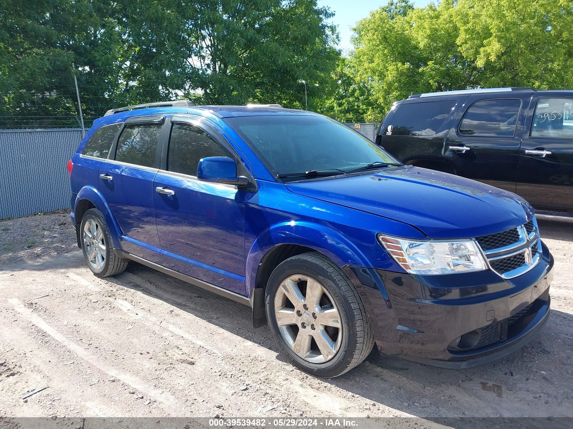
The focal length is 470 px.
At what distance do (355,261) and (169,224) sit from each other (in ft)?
6.52

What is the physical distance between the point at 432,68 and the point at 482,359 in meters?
29.6

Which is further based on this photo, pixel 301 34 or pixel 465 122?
pixel 301 34

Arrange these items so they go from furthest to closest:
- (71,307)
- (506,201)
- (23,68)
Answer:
(23,68), (71,307), (506,201)

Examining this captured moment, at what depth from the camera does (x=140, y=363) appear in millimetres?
3410

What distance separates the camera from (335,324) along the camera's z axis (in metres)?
2.91

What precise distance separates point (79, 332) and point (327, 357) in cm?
224

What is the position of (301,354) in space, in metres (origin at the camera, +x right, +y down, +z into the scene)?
(0.10, 0.95, 3.17)

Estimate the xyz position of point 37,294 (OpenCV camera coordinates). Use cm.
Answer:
(-264, 85, 495)

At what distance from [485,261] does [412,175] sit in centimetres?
115

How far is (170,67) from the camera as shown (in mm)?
16984

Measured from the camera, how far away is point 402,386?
3.03 m

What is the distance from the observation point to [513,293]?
278cm

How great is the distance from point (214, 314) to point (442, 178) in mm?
2311

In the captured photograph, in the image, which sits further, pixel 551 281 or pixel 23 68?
pixel 23 68

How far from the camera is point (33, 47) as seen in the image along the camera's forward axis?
1301 cm

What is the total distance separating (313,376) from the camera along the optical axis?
3.15 metres

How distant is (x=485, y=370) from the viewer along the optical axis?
125 inches

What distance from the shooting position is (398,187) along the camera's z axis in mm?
3271

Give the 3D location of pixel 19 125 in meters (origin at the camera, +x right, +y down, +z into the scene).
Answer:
(-6.69, -2.23, 11.69)

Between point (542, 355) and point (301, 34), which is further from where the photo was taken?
point (301, 34)

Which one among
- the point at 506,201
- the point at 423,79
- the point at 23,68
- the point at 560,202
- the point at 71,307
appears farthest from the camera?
the point at 423,79

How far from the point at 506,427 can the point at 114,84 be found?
13.5m
